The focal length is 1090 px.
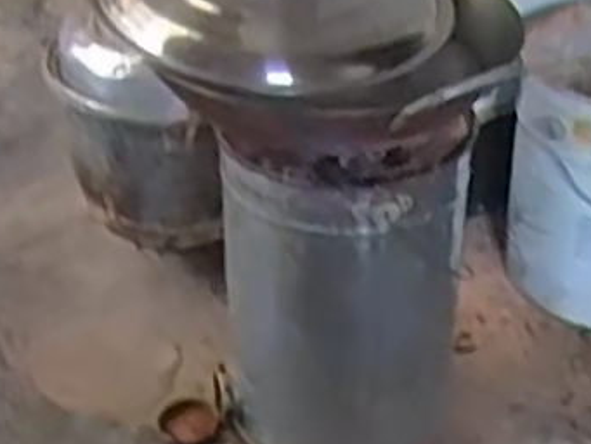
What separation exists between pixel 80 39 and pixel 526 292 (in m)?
0.644

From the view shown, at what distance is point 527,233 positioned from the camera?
135.0 centimetres

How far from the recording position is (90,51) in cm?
127.9

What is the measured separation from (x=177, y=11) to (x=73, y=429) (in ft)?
1.530

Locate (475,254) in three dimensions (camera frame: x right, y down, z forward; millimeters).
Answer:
(247, 44, 1491)

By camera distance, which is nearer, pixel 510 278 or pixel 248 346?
pixel 248 346

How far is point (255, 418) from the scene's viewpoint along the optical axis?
1.185 meters

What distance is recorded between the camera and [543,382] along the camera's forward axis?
1264mm

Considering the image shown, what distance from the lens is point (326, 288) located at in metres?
1.070

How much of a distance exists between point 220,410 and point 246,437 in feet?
0.136

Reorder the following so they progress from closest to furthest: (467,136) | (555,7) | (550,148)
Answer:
(467,136), (550,148), (555,7)

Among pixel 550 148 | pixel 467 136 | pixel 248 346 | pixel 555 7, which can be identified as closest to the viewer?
pixel 467 136

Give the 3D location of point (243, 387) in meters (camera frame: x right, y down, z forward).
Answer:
(-0.055, 0.175, 1.175)

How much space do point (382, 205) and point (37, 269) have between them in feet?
2.195

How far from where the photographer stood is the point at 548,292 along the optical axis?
1357 mm

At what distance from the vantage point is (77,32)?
1.352 meters

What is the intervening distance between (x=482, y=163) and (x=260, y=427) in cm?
48.8

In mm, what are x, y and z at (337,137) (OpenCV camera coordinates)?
(36, -73, 946)

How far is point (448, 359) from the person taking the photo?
117.8 cm

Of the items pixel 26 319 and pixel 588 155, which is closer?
pixel 588 155

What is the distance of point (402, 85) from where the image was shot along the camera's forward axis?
3.130 ft

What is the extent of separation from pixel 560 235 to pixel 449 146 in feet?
1.165

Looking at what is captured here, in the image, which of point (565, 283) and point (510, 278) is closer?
point (565, 283)
